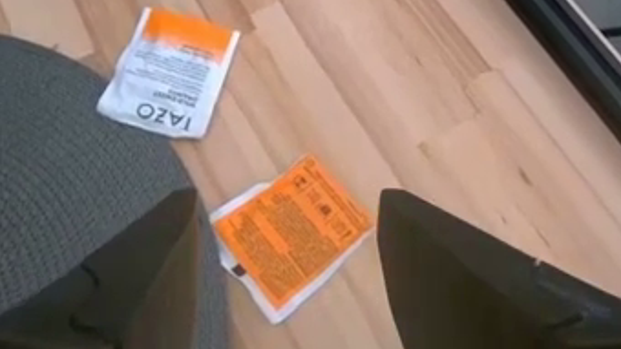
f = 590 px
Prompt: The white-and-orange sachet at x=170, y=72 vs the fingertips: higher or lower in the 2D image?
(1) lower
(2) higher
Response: 2

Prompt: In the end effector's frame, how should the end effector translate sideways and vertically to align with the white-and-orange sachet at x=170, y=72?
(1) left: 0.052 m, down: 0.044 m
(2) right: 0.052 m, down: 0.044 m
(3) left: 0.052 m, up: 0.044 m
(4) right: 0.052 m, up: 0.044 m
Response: 1

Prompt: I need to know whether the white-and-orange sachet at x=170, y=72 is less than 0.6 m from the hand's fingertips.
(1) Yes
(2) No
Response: 1

